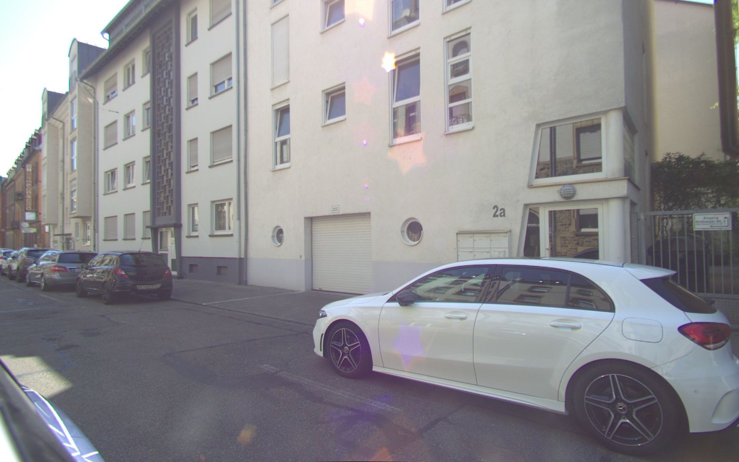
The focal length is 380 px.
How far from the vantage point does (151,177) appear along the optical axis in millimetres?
18977

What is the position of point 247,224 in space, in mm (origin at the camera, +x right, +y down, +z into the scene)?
(-4236, -183, 13974)

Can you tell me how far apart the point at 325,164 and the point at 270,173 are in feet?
8.80

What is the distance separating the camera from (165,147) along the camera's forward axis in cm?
1845

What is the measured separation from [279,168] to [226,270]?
4917 millimetres

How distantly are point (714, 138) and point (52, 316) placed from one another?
2520 cm

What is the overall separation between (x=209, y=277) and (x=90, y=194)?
16.4 metres

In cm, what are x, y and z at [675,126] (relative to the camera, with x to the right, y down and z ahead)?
(1492, -481, 1837)

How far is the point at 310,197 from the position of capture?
39.0 feet

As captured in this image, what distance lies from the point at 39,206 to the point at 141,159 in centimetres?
3124

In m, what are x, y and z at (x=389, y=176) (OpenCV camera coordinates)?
(0.66, -1.33, 9.91)

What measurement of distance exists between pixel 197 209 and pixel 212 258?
2.62m

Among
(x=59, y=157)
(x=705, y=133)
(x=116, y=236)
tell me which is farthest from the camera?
(x=59, y=157)

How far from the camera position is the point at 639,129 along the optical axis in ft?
27.0

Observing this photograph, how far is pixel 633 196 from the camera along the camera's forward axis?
677 cm

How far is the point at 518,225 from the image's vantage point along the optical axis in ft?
25.5

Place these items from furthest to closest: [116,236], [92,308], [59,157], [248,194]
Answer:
[59,157] → [116,236] → [248,194] → [92,308]

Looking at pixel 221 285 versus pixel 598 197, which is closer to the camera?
pixel 598 197

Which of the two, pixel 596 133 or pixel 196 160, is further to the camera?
pixel 196 160

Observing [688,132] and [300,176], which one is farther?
[688,132]

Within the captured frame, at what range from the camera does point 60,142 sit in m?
34.0

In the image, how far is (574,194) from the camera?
709 centimetres

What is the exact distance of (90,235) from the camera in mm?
26152
